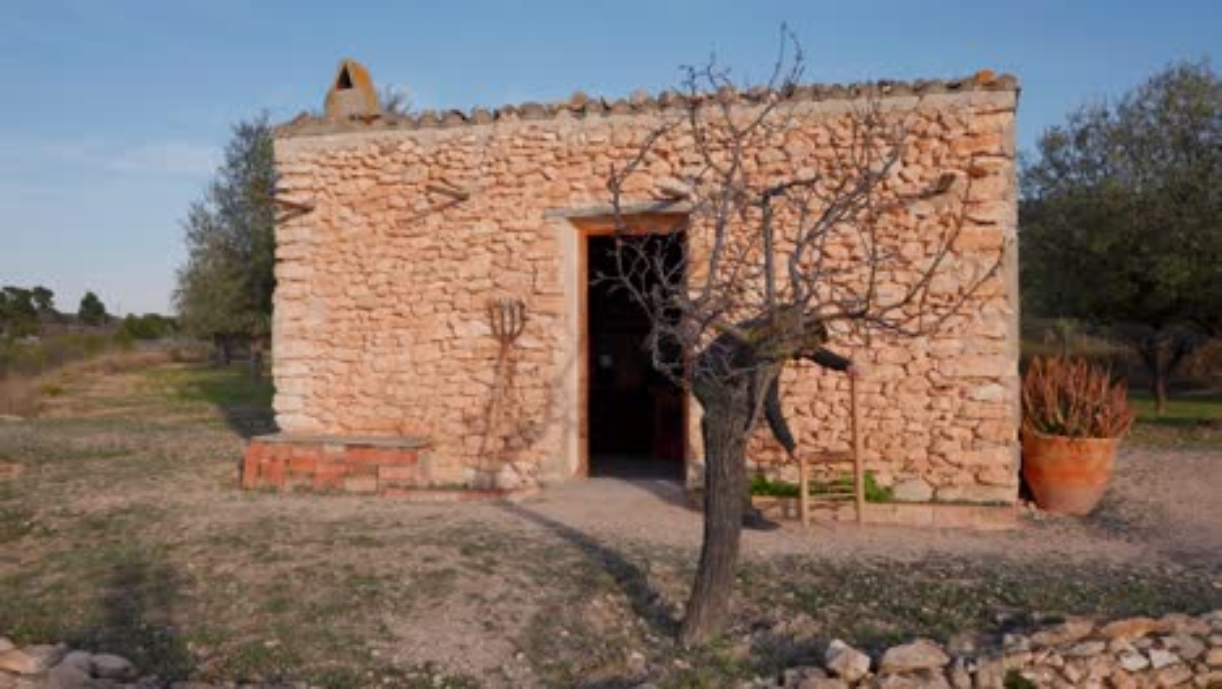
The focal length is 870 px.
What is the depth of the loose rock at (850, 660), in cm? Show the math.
Endpoints: (824, 649), (869, 673)
Real span ~ 22.4 cm
Apparent span = sqrt((869 - 824)**2 + (673 - 649)**2) = 51 px
Distance = focal length * real span / apparent span = 870 * 22.4 / 51 = 382.1 cm
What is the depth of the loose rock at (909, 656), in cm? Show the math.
Endpoints: (878, 662), (948, 654)
Real span ~ 32.0 cm
Apparent span = sqrt((948 - 878)**2 + (662 - 654)**2) = 70 px
Distance = focal length * real span / apparent span = 870 * 32.0 / 70 = 397.7 cm
